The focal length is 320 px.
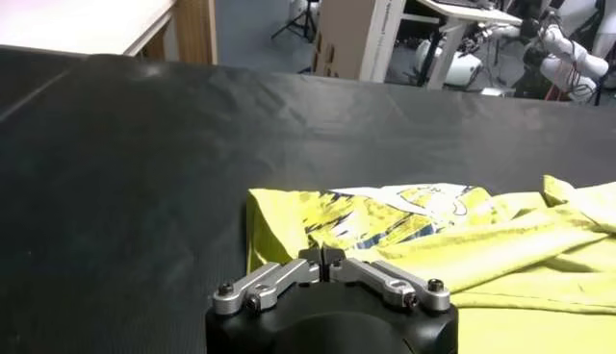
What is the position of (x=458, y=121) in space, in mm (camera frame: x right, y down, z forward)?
(246, -92, 514)

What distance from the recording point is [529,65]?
1.884 meters

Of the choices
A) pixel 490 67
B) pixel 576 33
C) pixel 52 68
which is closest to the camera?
pixel 52 68

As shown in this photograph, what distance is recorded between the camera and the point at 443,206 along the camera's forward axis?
314mm

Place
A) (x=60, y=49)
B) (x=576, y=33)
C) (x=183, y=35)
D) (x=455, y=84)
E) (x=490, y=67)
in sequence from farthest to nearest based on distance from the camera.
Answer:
(x=490, y=67)
(x=455, y=84)
(x=576, y=33)
(x=183, y=35)
(x=60, y=49)

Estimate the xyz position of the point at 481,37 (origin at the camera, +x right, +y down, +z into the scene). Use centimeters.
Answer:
(109.1, -88.0, 196.9)

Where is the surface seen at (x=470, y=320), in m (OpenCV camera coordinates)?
(0.127, 0.111, 0.245)

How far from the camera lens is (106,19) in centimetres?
67.6

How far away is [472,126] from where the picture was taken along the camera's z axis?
1.670 feet

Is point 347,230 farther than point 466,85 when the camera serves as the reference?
No

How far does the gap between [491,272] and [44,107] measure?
522mm

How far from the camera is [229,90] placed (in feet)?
1.589

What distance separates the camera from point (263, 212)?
0.277 meters

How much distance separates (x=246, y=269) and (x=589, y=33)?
2166 millimetres

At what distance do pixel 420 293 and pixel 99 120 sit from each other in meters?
0.402

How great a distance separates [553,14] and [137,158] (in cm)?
190.8

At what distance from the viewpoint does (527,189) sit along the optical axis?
40.2 centimetres

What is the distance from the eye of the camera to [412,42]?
370.4 centimetres

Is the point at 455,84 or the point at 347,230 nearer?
the point at 347,230

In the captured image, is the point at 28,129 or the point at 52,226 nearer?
the point at 52,226

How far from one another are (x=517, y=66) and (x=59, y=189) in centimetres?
426.6

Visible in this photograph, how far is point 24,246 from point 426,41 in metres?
3.246

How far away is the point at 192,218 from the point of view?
289 mm
